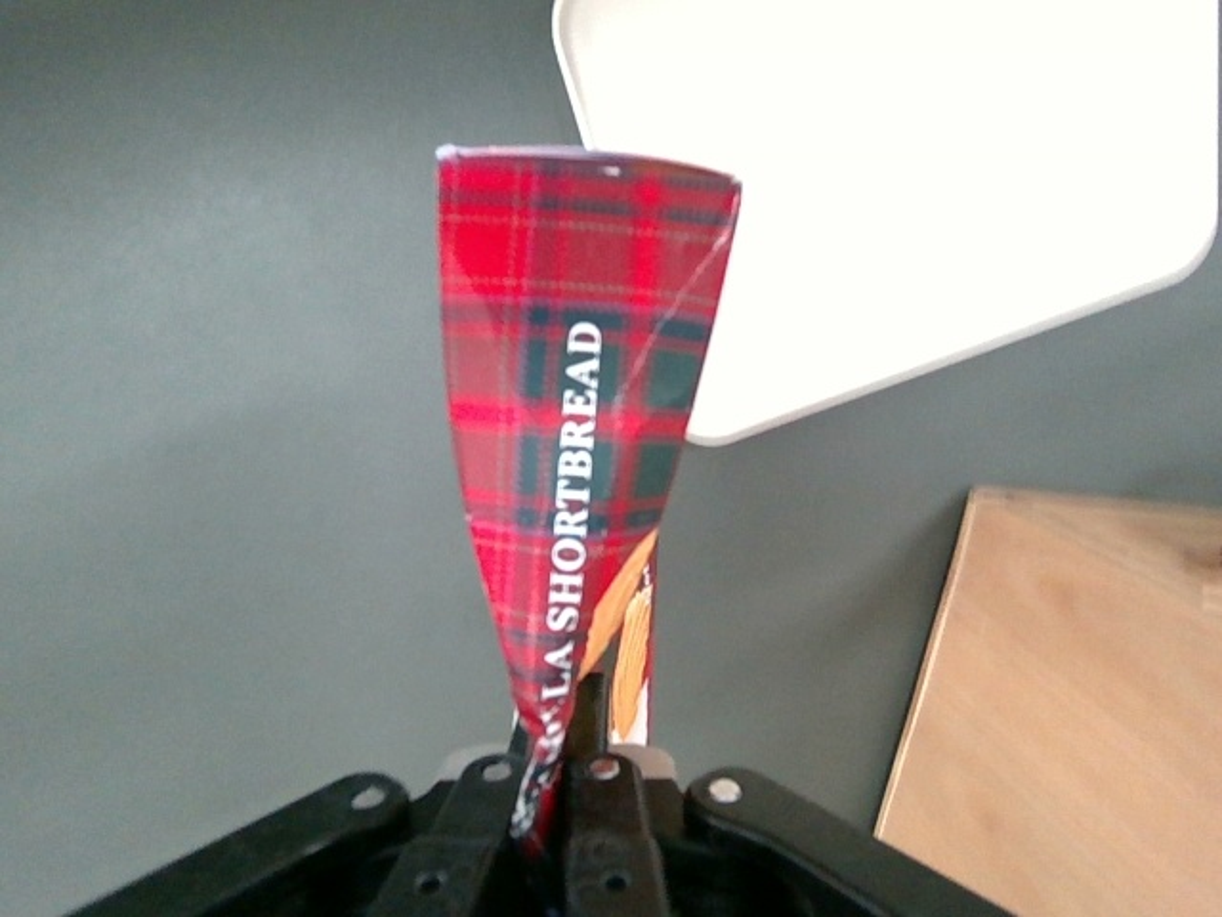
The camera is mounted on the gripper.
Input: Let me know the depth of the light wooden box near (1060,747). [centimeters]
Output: 42.3 cm
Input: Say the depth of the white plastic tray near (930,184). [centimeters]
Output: 43.9 cm
